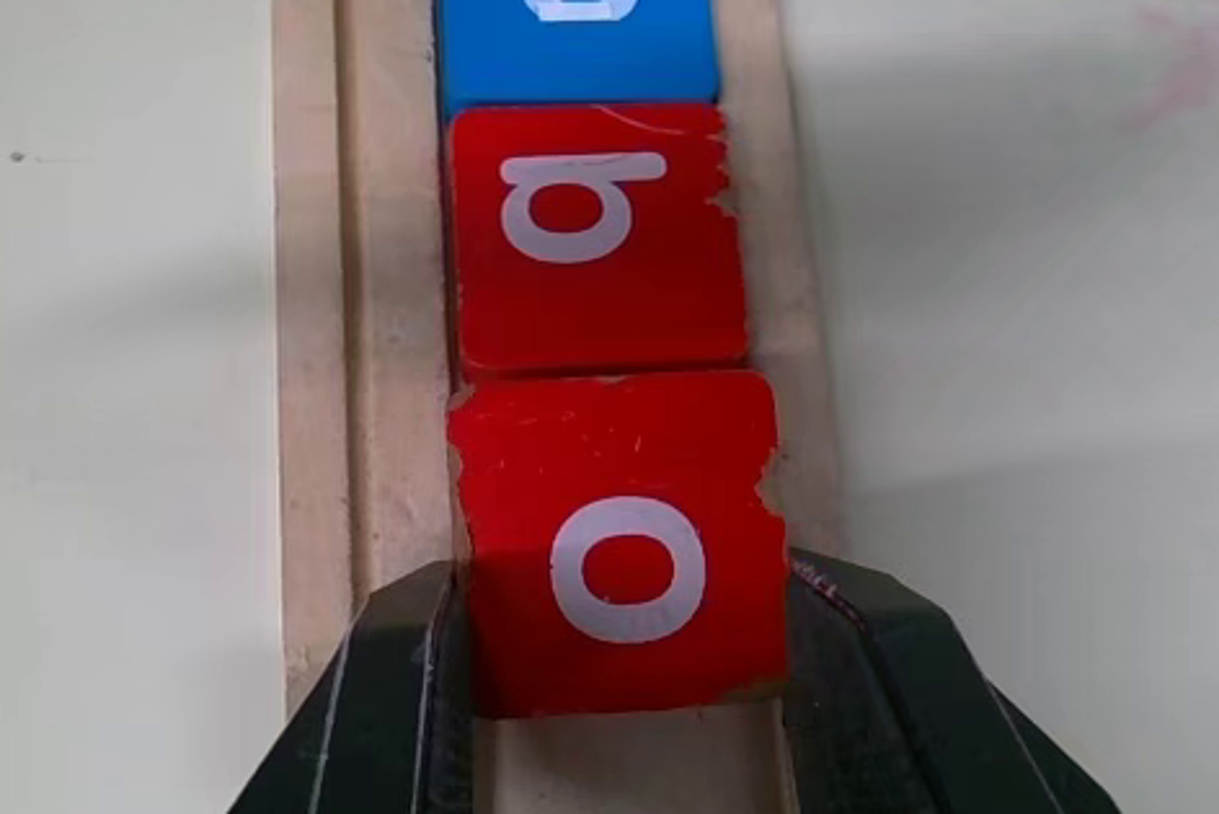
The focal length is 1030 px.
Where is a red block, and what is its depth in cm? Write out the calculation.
Position in the image: (631, 562)
Edges: (608, 379), (636, 709)
Size in pixels = √((636 - 608)² + (709 - 379)²) = 331 px
Actual size ≈ 3.2 cm
Depth = focal length · actual size / size in pixels = 1030 · 3.2 / 331 = 10.0 cm
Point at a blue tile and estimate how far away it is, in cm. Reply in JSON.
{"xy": [504, 52], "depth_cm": 12.1}
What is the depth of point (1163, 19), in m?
0.140
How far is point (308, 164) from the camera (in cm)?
12.3
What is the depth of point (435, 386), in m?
0.117
